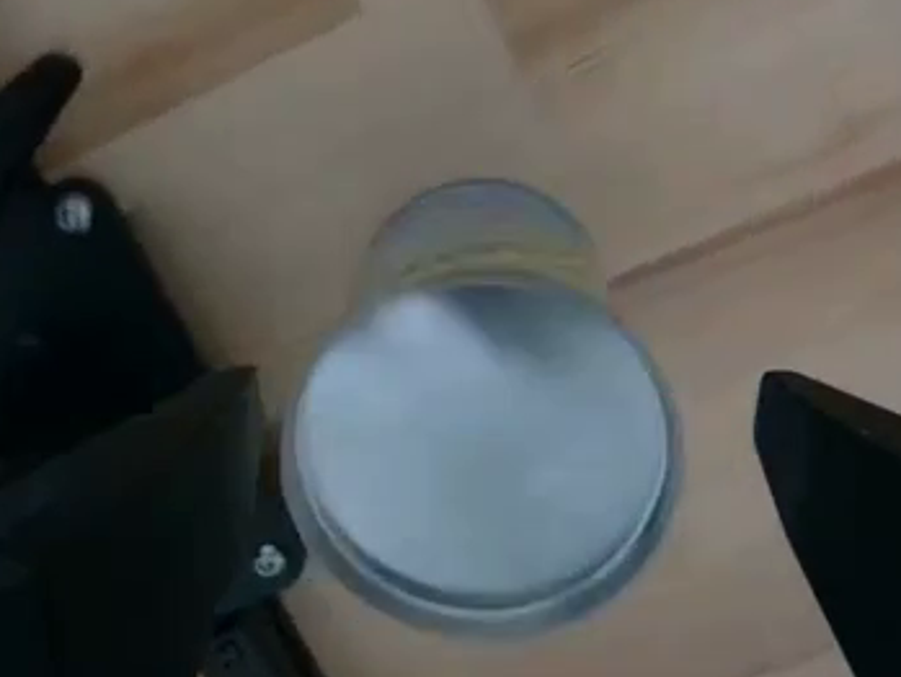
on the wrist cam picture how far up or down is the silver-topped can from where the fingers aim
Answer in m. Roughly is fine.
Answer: 0.02 metres down
